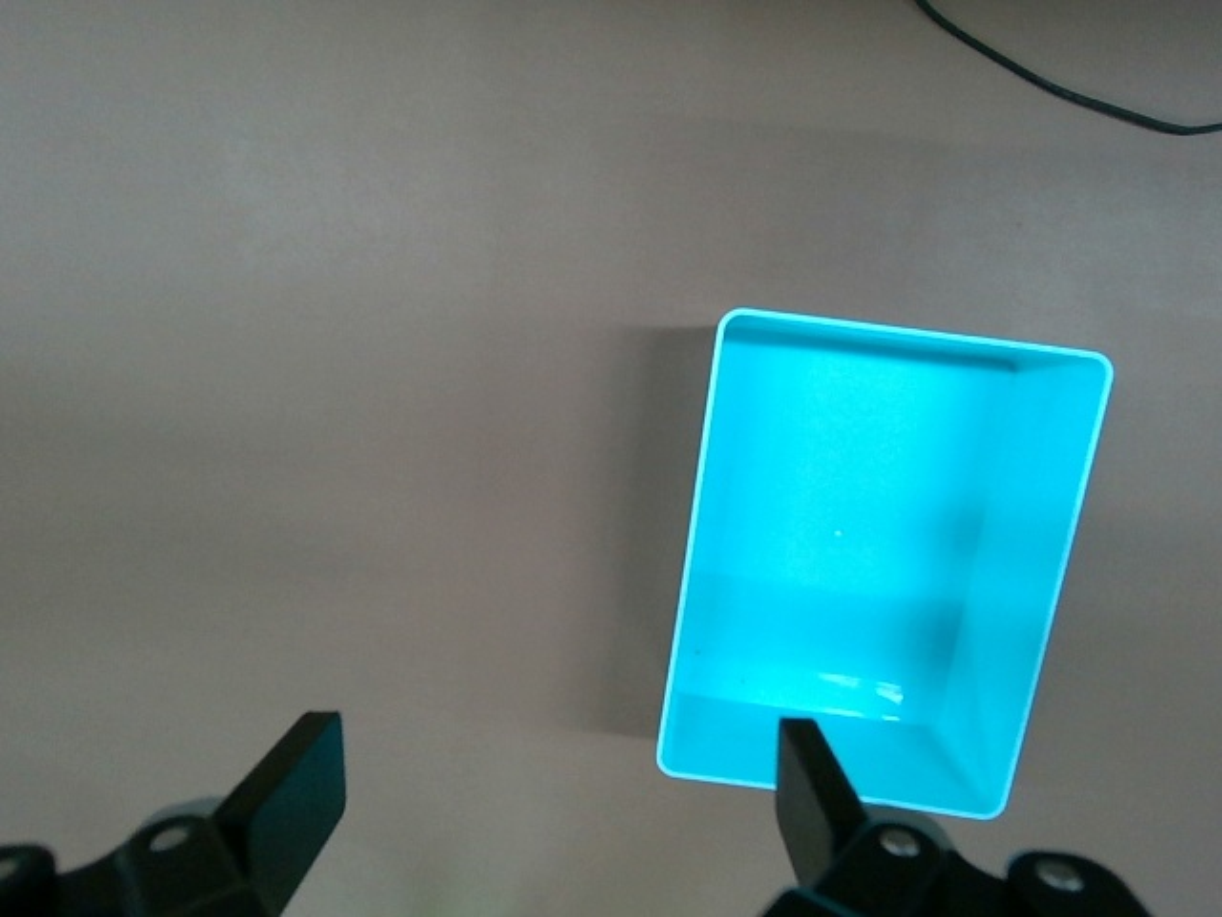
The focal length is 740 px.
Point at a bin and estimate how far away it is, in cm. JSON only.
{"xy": [1041, 574], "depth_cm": 45.6}
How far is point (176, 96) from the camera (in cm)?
52.3
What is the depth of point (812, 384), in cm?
52.8
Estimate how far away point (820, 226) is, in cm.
51.2
